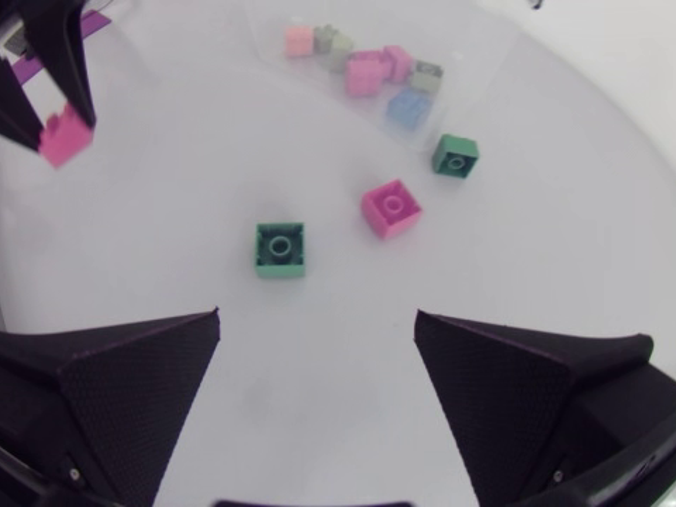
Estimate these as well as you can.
From where the picture was taken, the green brick at (282, 248) is about 8.2 in away.
From the lens, the surface at (107, 266) is about 8.1 in away.
The surface at (428, 102) lies at roughly 8.3 in from the camera.
A string stretched from the green brick at (282, 248) to the surface at (202, 89) would measure 8.6 in.
The scene depth at the surface at (202, 89) is 11.4 in.
Between the surface at (138, 75) and the surface at (355, 190), the one that lies farther from the camera is the surface at (138, 75).
The camera's distance to the surface at (402, 435) comes out to 7.0 in.
A string stretched from the surface at (107, 266) to the surface at (428, 102) would measure 10.9 in.
